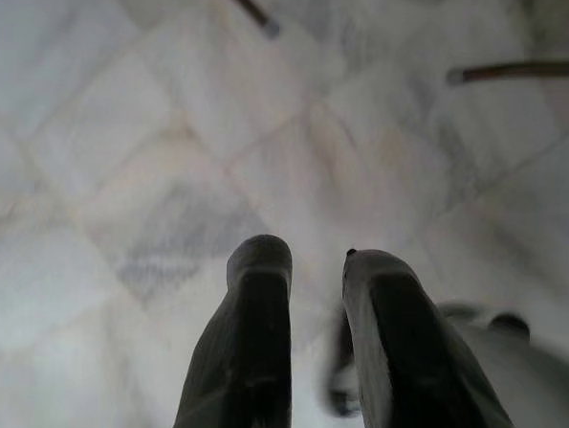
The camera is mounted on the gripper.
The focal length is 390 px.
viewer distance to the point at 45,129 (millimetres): 663
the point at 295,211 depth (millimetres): 649
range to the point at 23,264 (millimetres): 649
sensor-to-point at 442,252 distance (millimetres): 639
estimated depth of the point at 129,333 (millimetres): 641
